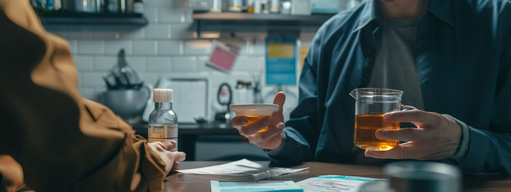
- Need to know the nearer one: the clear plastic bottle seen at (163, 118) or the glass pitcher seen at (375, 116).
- The glass pitcher.
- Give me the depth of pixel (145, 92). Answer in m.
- 2.057 metres.
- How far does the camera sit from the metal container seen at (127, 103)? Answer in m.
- 1.978 metres.
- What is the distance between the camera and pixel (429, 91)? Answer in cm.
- 106.3 centimetres.
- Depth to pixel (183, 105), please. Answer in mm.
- 2119 millimetres.
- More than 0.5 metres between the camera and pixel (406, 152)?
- Yes.
